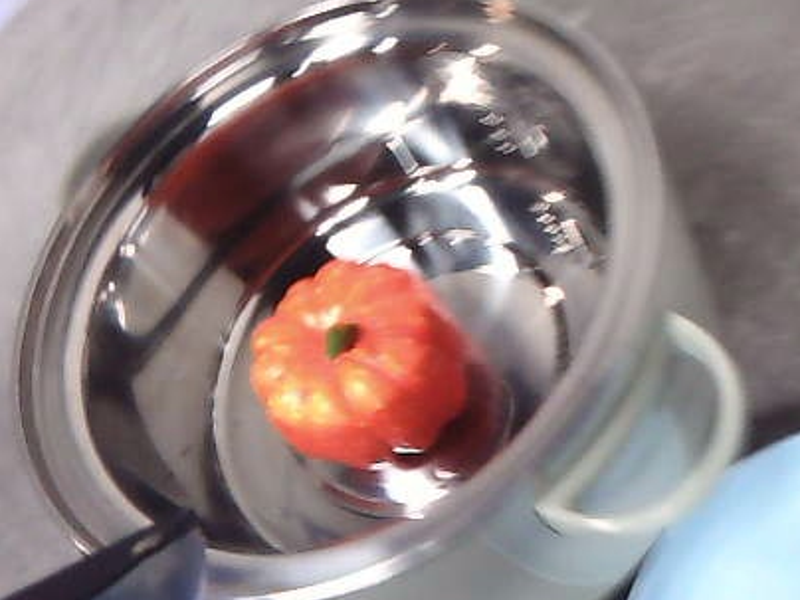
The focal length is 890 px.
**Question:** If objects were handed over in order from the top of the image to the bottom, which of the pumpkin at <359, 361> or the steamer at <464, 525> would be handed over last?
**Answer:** the steamer

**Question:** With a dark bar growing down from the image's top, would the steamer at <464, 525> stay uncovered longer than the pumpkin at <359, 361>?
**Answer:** yes

